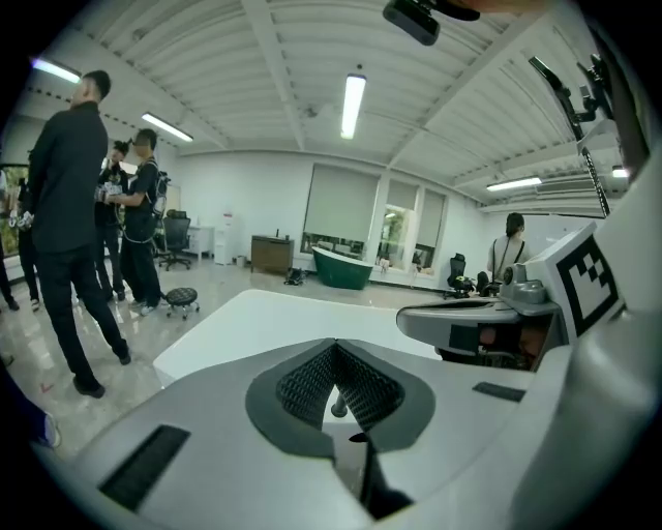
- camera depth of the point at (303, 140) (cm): 255.8
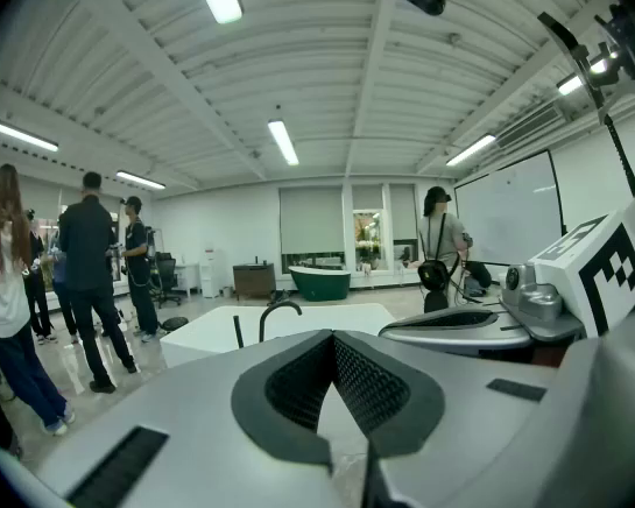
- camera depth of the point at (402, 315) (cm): 243.4
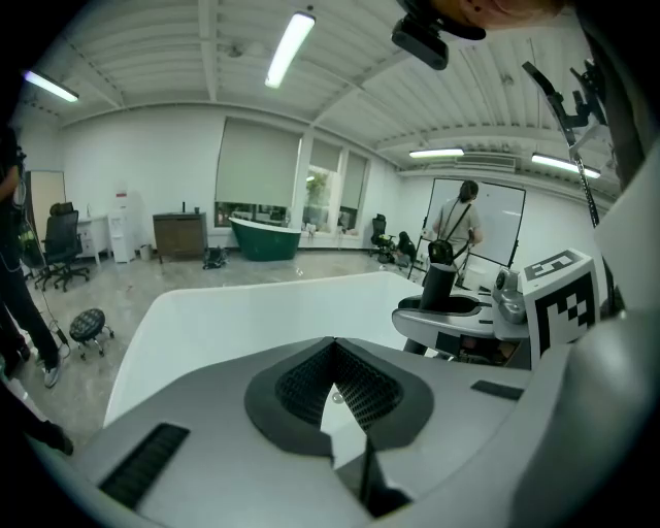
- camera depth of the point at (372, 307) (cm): 111.7
